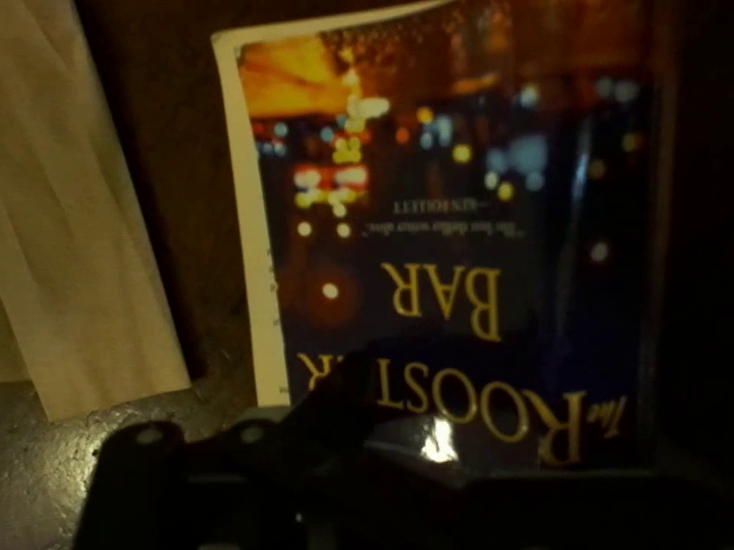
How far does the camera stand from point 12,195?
22.8cm

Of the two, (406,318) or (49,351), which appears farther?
(49,351)

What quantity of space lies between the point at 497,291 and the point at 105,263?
0.15 metres

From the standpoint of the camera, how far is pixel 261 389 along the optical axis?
7.93 inches

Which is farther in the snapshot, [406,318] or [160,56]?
[160,56]

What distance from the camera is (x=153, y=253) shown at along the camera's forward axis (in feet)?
0.68

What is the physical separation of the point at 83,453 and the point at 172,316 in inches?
3.46

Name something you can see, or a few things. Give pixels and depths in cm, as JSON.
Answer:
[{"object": "book", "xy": [443, 168], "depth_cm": 13.4}]

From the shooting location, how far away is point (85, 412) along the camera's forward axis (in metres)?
0.24

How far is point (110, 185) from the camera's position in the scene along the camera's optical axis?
0.20m

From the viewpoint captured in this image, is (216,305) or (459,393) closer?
(459,393)

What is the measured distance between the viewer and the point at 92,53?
0.20m

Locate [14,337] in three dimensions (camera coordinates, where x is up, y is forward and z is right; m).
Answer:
(-0.026, 0.248, -0.148)

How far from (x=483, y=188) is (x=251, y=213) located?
8.4 cm

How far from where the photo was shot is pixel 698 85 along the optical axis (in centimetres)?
12.5

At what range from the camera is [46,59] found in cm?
20.4

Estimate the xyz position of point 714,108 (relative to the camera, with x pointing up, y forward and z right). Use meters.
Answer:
(0.039, 0.125, 0.080)

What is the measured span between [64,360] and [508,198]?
198mm
